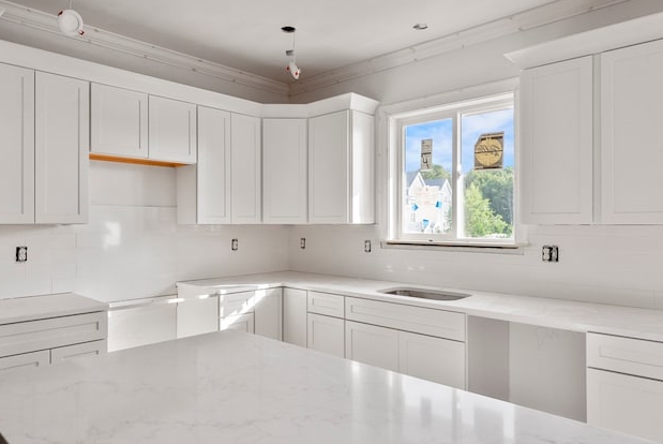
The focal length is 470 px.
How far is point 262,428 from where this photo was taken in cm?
96

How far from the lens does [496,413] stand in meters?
1.03

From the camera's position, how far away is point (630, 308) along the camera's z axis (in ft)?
8.71

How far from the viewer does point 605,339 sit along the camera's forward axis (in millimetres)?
2208

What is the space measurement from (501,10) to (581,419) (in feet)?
8.64

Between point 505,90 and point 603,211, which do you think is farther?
point 505,90

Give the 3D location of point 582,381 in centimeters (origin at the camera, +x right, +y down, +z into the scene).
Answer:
(151, 96, 282)

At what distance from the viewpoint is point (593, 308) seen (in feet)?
8.74

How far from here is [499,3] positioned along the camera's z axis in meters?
2.96

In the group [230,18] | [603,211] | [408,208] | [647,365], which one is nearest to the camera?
[647,365]

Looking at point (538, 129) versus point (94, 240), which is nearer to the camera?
point (538, 129)

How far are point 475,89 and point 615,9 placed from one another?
3.05 ft

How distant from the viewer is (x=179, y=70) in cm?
392

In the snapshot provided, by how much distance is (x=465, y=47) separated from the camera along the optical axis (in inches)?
135

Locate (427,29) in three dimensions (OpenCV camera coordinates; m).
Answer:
(0.69, -1.39, 3.36)

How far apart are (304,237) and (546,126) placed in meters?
2.54

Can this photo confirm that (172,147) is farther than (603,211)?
Yes

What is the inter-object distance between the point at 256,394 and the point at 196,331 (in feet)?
8.86

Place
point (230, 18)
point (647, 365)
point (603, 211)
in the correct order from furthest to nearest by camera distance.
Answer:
point (230, 18) → point (603, 211) → point (647, 365)

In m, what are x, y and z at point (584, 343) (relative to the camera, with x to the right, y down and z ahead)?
(1.53, 0.74, 2.84)

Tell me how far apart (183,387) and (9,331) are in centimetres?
185

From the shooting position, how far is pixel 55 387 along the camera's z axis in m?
1.19

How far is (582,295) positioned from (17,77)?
11.9 feet
